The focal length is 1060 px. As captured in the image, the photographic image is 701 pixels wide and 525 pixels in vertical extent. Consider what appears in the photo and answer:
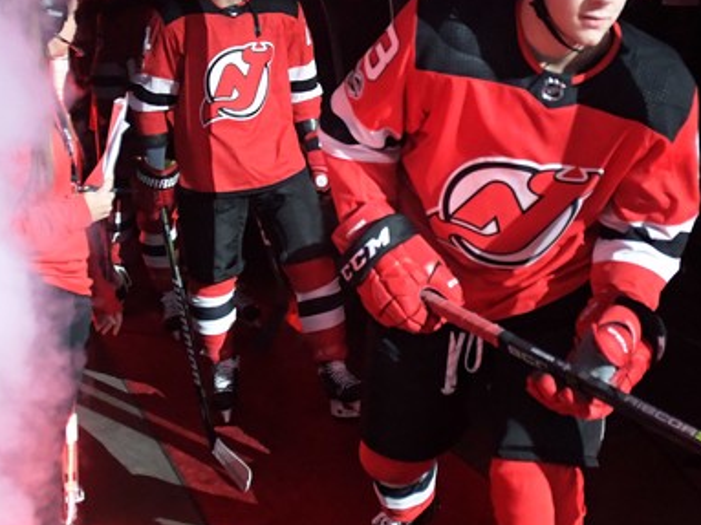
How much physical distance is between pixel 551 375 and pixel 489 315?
0.50 m

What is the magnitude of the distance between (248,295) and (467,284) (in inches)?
140

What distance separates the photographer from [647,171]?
8.61 ft

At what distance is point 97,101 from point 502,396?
4.46m

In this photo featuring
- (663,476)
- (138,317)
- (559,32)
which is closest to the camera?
(559,32)

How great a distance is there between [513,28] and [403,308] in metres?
0.76

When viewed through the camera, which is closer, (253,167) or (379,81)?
(379,81)

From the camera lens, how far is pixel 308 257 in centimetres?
481

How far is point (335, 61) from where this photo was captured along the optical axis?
6.94m

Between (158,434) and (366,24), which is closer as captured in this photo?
(158,434)

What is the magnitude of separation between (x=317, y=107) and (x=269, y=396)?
1.37 metres

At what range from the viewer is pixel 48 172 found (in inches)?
115

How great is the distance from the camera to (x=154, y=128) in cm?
473

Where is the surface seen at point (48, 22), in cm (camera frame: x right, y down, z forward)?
(-76, -61, 285)

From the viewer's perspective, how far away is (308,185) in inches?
193

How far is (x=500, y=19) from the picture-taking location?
105 inches

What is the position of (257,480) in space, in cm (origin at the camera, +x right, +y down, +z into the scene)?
(-36, 86, 423)

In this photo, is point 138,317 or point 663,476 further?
point 138,317

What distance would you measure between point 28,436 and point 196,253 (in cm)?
190

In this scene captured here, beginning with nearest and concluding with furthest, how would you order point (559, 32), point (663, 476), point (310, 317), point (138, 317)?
point (559, 32)
point (663, 476)
point (310, 317)
point (138, 317)

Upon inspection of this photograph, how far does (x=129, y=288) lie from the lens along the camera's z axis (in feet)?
21.4

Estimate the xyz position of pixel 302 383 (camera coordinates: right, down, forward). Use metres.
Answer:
(-0.22, 0.58, 5.18)

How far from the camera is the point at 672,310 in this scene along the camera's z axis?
577cm
